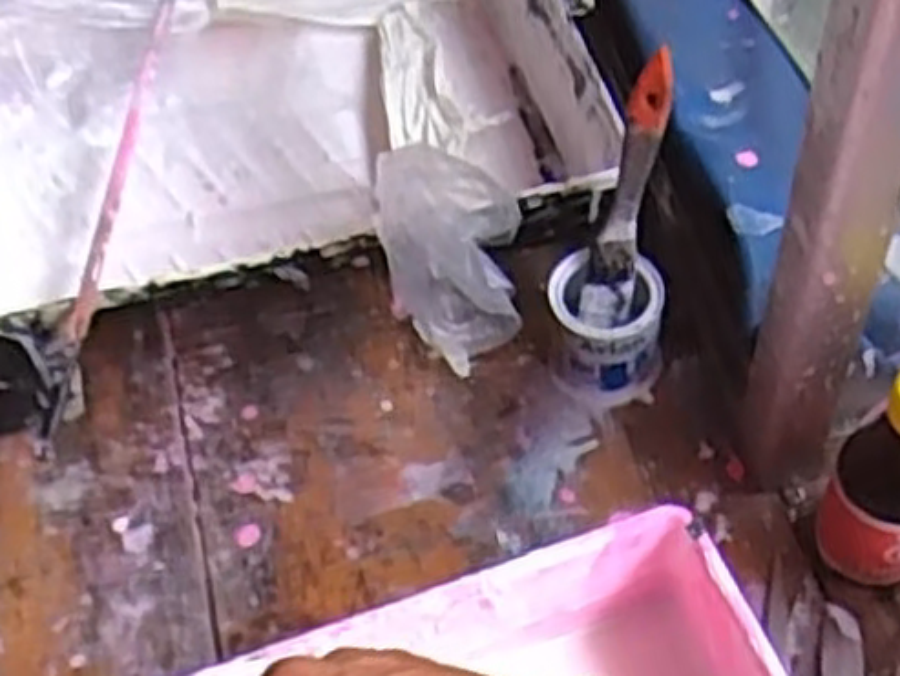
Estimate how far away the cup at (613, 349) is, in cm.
65.7
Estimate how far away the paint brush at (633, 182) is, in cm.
63.4
